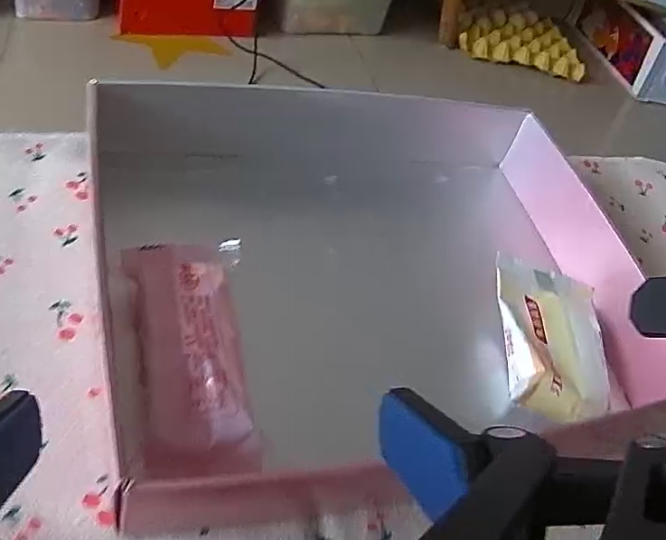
[request] Camera-to-pink box at pixel x=306, y=136 range (meters)?
[reply] 0.350 meters
[request] As seen in the photo, which lies farther from the camera: the pink snack packet at pixel x=198, y=344 or pixel x=155, y=155?
[reply] pixel x=155, y=155
[request] What's the camera's distance to pixel x=664, y=189 (meters)?
[reply] 0.451 meters
[request] Say the depth of pixel x=504, y=218. (in meters)
[reply] 0.379 meters
[request] In this photo, does pixel x=88, y=76 lie less than 1.9 meters from the point the shot was taken from? Yes or no?
[reply] yes
[request] Work out whether pixel x=654, y=154 or pixel x=643, y=251 is the more distant one.
[reply] pixel x=654, y=154
[request] Less than 0.9 meters between the lens and pixel x=528, y=218? Yes or no?
[reply] yes
